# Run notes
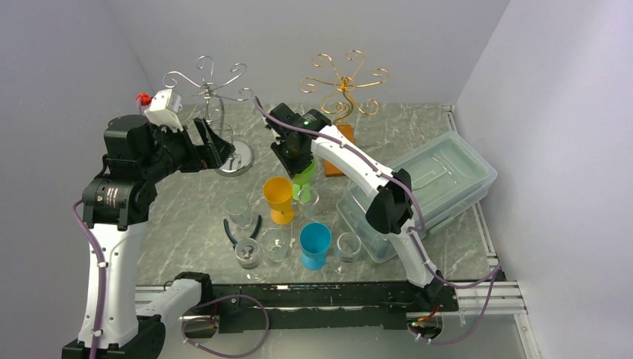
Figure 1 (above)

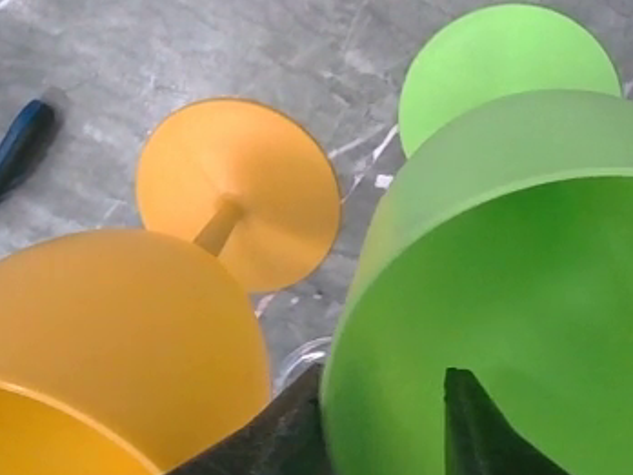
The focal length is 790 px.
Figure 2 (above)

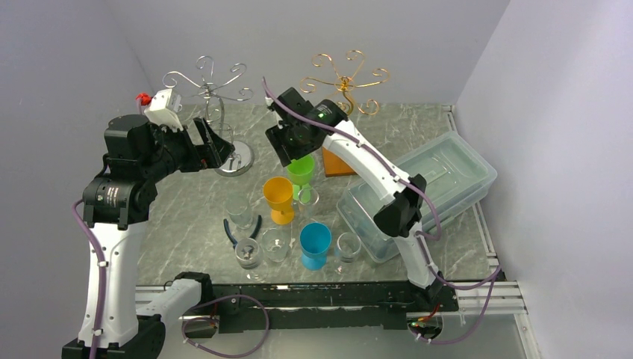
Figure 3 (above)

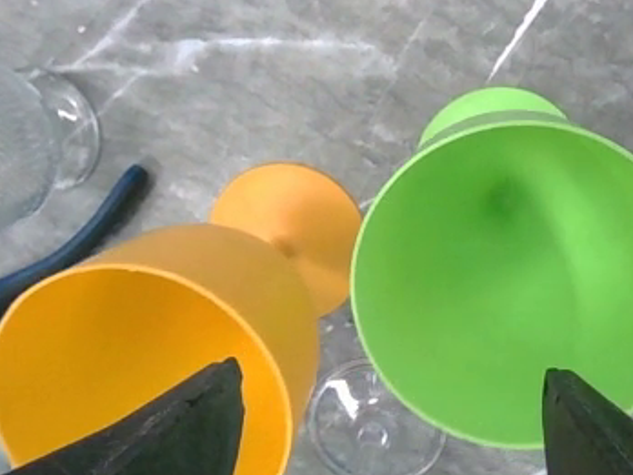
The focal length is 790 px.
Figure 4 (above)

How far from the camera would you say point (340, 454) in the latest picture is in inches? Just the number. 15.4
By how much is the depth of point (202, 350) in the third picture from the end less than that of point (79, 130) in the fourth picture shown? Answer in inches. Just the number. 8.4
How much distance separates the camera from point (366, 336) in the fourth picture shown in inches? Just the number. 7.6
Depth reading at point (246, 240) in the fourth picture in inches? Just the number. 9.8
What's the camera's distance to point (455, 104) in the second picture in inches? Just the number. 10.4
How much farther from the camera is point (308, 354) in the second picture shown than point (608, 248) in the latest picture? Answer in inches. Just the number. 3.4
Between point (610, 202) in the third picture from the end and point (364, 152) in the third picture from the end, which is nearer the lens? point (610, 202) in the third picture from the end
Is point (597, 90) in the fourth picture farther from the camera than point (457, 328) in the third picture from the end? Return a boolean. True
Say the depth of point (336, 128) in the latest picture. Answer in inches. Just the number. 13.9
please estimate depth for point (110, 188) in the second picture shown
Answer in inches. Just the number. 11.9
